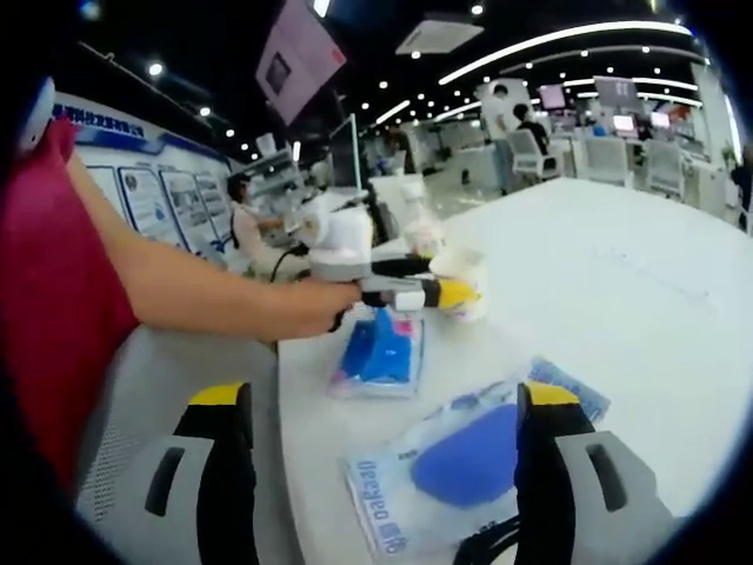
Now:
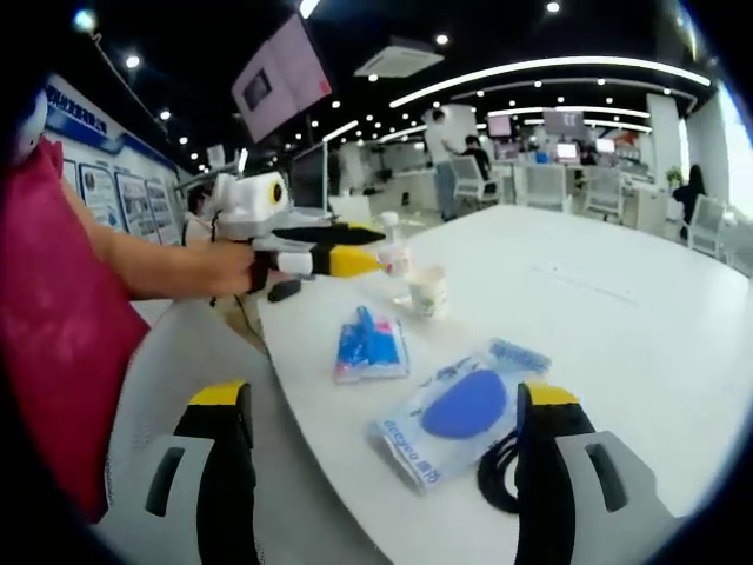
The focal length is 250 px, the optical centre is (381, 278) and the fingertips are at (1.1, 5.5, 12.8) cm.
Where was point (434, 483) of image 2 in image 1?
[394, 554]
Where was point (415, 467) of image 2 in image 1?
[377, 531]
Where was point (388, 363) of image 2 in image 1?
[391, 380]
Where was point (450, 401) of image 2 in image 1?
[456, 446]
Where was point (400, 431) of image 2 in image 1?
[377, 478]
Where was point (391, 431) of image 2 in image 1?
[363, 476]
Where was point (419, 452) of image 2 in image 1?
[391, 511]
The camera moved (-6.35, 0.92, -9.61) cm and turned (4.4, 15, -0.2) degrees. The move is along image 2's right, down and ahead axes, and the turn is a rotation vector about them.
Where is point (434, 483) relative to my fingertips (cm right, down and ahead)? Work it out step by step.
Match in image 1: (394, 554)
Lens distortion: too large to triangulate
Depth by eye ≈ 17.2 cm
Right of the camera ≈ 5.0 cm
Down from the camera ≈ 19.3 cm
Offset = (right, down, depth) - fingertips = (5.0, 19.3, 17.2) - (1.1, 5.5, 12.8) = (3.9, 13.8, 4.4) cm
Would the fingertips close on that exact spot? no
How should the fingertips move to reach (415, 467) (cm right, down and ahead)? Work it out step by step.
Match in image 1: (377, 531)
Lens distortion: too large to triangulate
Depth by eye ≈ 18.7 cm
Right of the camera ≈ 3.3 cm
Down from the camera ≈ 18.2 cm
Offset = (right, down, depth) - fingertips = (3.3, 18.2, 18.7) - (1.1, 5.5, 12.8) = (2.2, 12.7, 5.9) cm
Would the fingertips close on that exact spot? no
